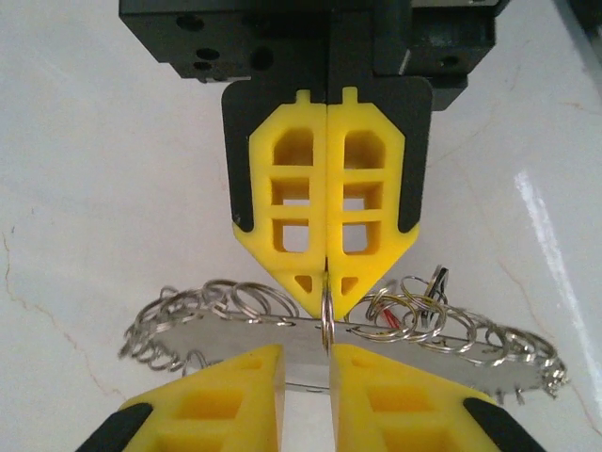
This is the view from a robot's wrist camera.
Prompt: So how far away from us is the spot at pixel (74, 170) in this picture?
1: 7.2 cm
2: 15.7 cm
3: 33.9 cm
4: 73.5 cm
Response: 3

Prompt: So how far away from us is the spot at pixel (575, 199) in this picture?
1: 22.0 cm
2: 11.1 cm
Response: 1

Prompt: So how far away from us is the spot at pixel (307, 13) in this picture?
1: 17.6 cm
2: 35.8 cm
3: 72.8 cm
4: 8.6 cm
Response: 4

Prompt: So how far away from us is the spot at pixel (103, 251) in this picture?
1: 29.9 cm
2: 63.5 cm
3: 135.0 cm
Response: 1

